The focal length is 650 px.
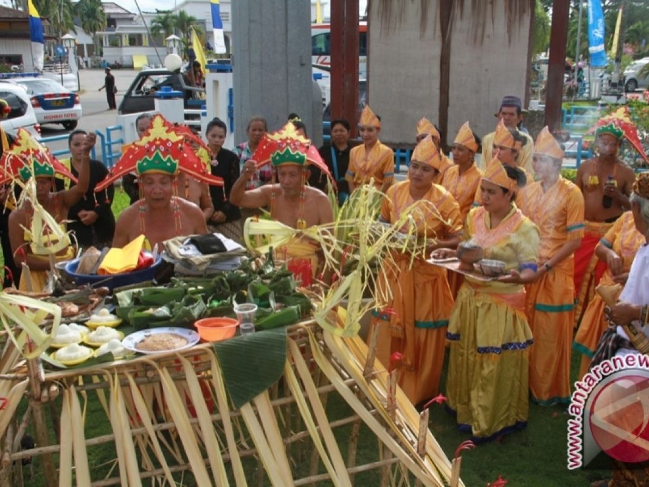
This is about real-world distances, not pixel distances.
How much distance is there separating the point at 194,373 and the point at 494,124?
21.9 feet

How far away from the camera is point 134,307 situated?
2.85m

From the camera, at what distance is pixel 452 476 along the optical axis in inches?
92.4

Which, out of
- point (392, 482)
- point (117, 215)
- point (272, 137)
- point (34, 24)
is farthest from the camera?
point (34, 24)

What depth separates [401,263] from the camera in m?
4.45

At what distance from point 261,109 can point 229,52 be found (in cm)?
2703

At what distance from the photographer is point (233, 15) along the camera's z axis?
7569mm

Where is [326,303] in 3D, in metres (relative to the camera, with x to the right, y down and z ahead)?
(0.01, 0.24, 2.56)

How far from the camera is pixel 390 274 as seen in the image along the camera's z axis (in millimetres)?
4537

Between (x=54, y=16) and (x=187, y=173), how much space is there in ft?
171

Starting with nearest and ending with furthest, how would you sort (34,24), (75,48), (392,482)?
(392,482)
(34,24)
(75,48)

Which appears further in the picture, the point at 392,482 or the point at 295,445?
the point at 295,445

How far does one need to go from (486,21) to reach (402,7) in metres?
1.05

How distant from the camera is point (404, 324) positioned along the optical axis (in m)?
4.48

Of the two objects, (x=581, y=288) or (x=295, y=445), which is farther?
(x=581, y=288)

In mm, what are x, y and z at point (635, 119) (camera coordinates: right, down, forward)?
(4893, -1954, 10069)

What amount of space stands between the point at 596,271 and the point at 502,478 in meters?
2.18

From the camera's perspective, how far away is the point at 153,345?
2.49 meters

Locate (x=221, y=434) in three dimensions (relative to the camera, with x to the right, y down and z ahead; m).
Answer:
(-0.64, 1.17, 4.00)

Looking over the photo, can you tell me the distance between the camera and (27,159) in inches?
177

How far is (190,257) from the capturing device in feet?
10.8

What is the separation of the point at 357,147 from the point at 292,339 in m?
4.45

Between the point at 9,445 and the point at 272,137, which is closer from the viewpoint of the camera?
the point at 9,445
